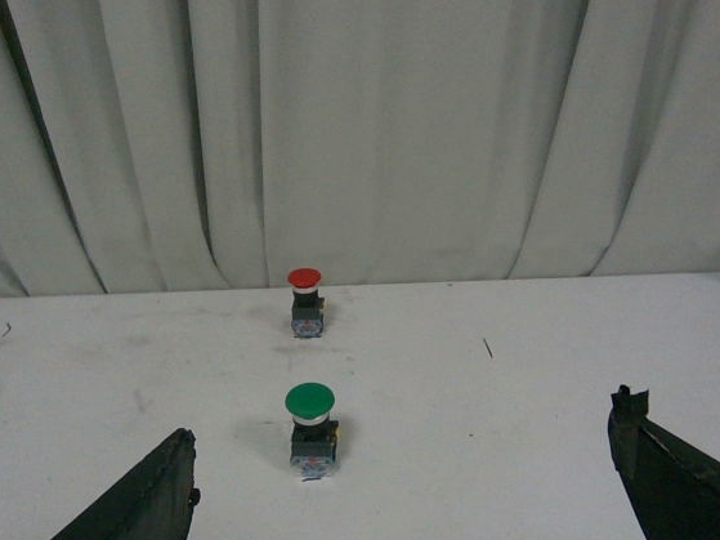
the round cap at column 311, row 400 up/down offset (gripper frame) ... 19 centimetres down
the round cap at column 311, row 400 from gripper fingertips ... 30 centimetres
